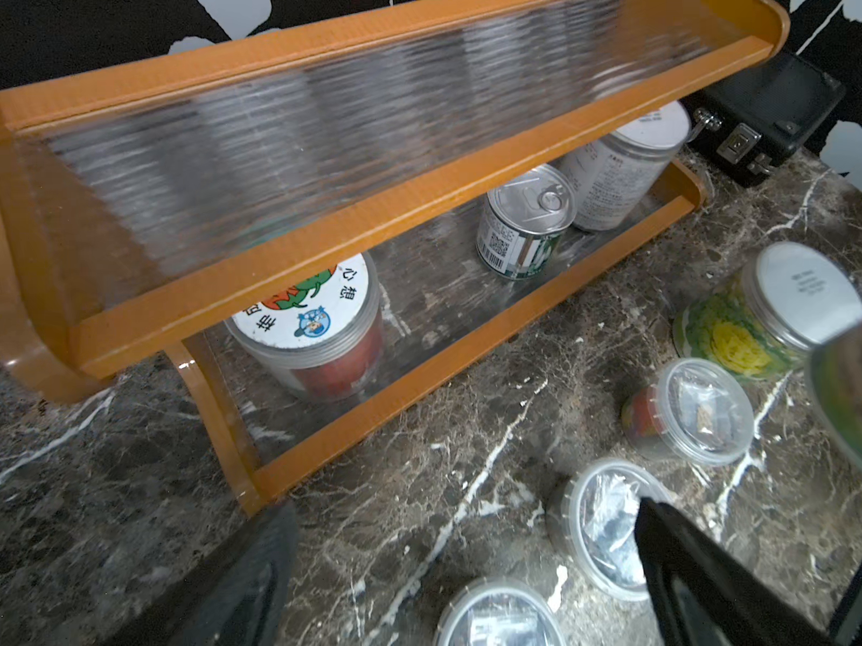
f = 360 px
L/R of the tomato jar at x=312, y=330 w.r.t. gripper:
left
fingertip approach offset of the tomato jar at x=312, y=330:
103 mm
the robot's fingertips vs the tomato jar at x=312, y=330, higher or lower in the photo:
lower
